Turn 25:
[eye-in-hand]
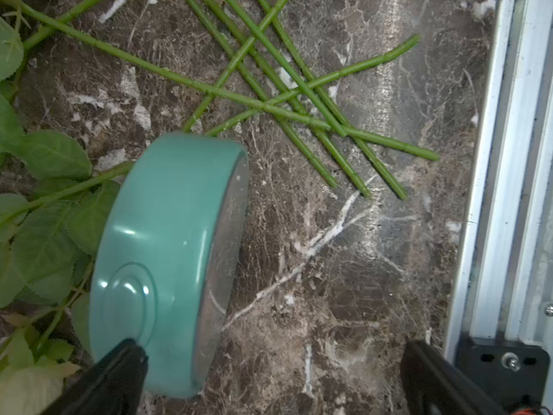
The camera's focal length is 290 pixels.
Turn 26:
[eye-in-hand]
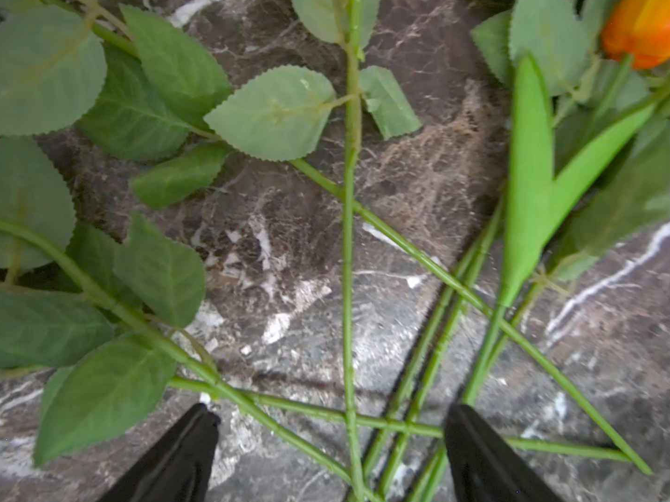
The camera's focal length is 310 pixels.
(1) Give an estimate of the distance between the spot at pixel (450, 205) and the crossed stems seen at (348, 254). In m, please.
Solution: 0.070
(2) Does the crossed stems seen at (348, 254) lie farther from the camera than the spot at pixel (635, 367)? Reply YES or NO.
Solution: NO
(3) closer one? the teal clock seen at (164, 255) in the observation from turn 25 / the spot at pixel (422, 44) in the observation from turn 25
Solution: teal clock seen at (164, 255) in the observation from turn 25
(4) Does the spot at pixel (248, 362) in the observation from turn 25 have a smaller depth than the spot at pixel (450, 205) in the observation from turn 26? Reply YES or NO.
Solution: NO
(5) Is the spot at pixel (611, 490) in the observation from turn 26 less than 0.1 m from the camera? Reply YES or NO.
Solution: NO
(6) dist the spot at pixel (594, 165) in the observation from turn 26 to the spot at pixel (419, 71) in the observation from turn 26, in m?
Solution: 0.097
